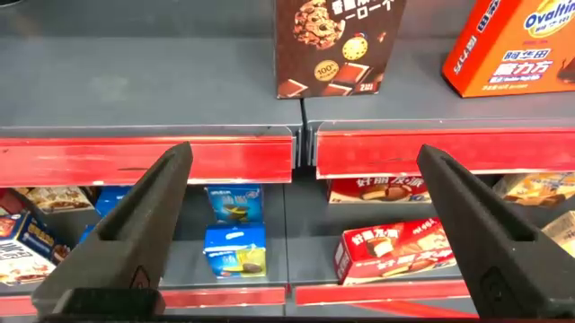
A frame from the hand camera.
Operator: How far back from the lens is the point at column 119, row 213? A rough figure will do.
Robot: 81 millimeters
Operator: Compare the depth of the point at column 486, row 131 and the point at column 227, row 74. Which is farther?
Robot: the point at column 227, row 74
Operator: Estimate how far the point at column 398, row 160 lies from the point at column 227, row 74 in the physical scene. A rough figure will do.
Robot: 168 millimeters
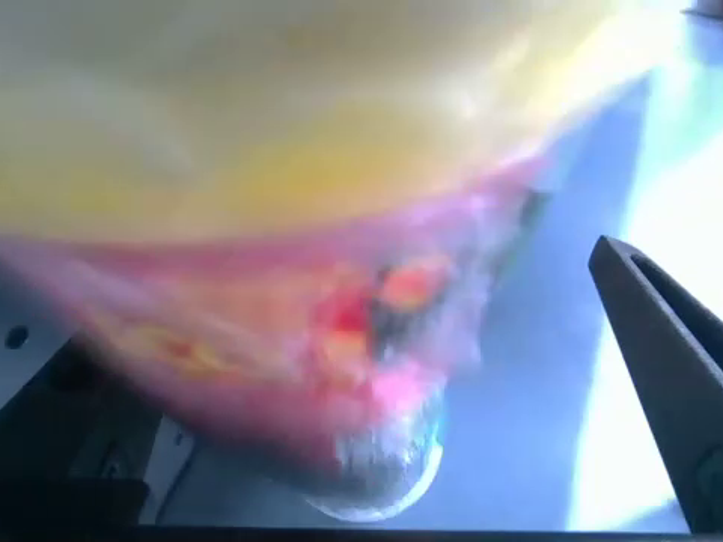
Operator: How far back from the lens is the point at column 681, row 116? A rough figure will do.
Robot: 312 millimeters
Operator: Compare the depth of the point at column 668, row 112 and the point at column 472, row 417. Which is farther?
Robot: the point at column 668, row 112
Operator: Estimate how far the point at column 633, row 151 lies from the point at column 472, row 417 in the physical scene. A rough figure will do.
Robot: 198 millimeters
